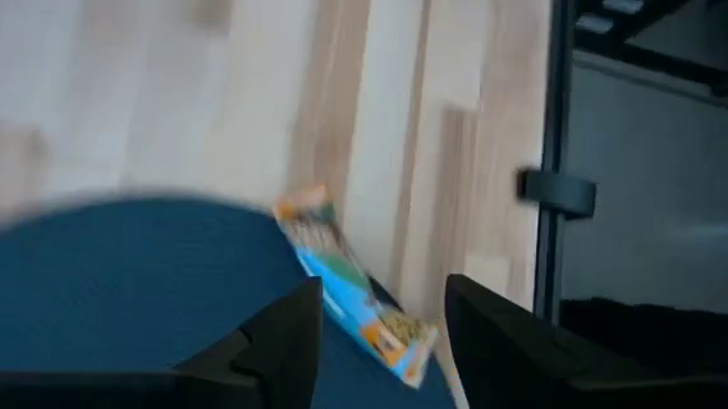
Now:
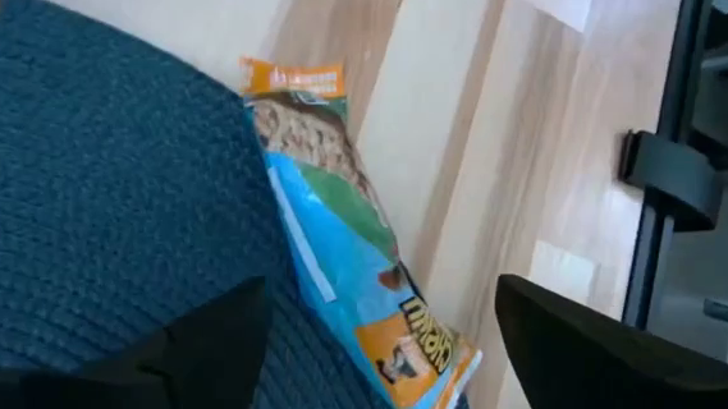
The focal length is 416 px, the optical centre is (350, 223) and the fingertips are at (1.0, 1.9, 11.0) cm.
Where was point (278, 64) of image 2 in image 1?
[292, 194]
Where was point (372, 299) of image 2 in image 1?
[363, 314]
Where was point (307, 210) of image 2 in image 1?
[322, 275]
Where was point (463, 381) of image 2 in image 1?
[429, 345]
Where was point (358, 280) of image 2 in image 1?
[354, 305]
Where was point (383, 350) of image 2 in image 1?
[375, 338]
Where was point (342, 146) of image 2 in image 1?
[333, 235]
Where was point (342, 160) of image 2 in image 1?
[334, 244]
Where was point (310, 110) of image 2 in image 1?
[313, 222]
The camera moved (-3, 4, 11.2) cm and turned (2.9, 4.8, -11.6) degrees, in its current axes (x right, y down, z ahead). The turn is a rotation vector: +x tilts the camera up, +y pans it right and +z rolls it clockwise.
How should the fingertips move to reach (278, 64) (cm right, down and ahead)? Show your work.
Match in image 1: (292, 194)
Lens distortion: small
Without the rotation = (292, 194) rotated by (-2.9, -4.8, 11.6) degrees = (261, 200)
Shift in y = 200 - 64 = 136 px
Pixels from centre = 200 - 223 = -23 px
Depth = (focal length · move down - pixels from centre · move ahead) / shift = (416 · 4 - (-23) · 11.2) / 136 = (1664 - (-257.6)) / 136 = 1921.6 / 136 = 14.1 cm
Right of the camera = (x - centre x) · depth / focal length = (278 - 350) · 14.1 / 416 = -2.4 cm
Down from the camera = (y - centre y) · depth / focal length = (64 - 223) · 14.1 / 416 = -5.4 cm
From the fingertips = (right, down, depth) - fingertips = (-2.4, -5.4, 14.1) - (1.0, 1.9, 11.0) = (-3.4, -7.3, 3.1) cm
Between the fingers? no
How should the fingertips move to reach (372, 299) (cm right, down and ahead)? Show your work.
Match in image 1: (363, 314)
Lens distortion: small
Without the rotation = (363, 314) rotated by (-2.9, -4.8, 11.6) degrees = (307, 334)
Shift in x = 307 - 372 = -65 px
Pixels from centre = 307 - 350 = -43 px
Depth = (focal length · move right - pixels from centre · move ahead) / shift = (416 · (-3) - (-43) · 11.2) / (-65) = (-1248 - (-481.6)) / (-65) = -766.4 / (-65) = 11.8 cm
Right of the camera = (x - centre x) · depth / focal length = (372 - 350) · 11.8 / 416 = 0.6 cm
Down from the camera = (y - centre y) · depth / focal length = (299 - 223) · 11.8 / 416 = 2.2 cm
From the fingertips = (right, down, depth) - fingertips = (0.6, 2.2, 11.8) - (1.0, 1.9, 11.0) = (-0.4, 0.3, 0.8) cm
Between the fingers? maybe
